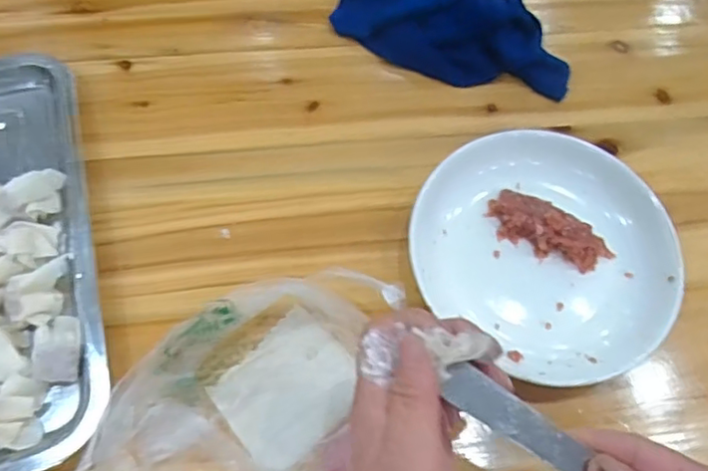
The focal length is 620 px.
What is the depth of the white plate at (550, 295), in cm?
42.2
